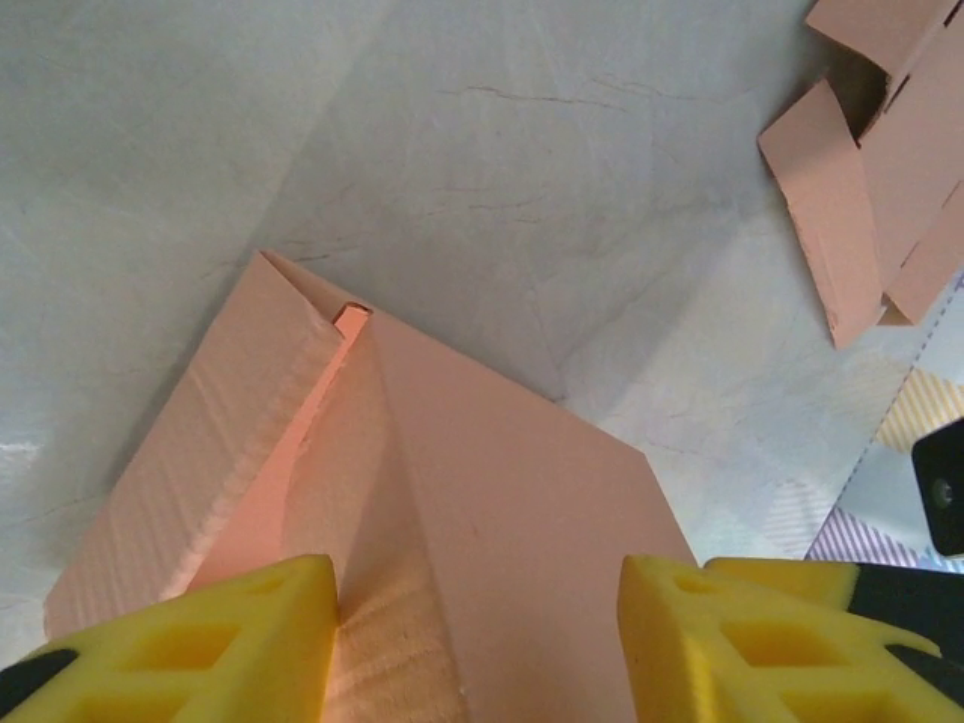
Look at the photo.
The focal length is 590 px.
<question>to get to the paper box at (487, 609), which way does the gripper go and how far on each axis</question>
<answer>0.1 cm to the right, 0.1 cm down and 0.4 cm back in the gripper frame.</answer>
